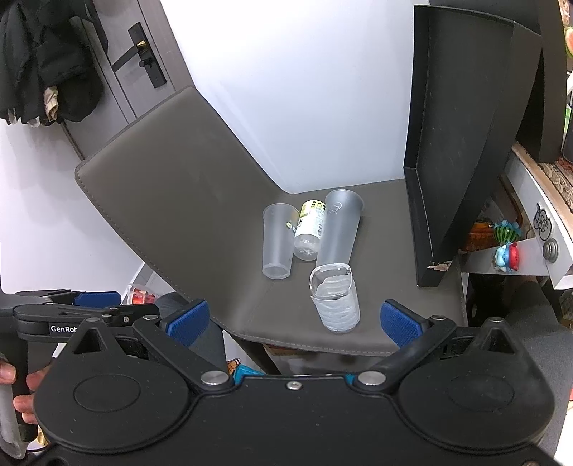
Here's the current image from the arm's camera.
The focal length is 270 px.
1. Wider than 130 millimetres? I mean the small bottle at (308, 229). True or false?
False.
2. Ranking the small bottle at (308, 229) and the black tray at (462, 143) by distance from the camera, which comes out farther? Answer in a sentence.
Given the small bottle at (308, 229) and the black tray at (462, 143), the farther one from the lens is the small bottle.
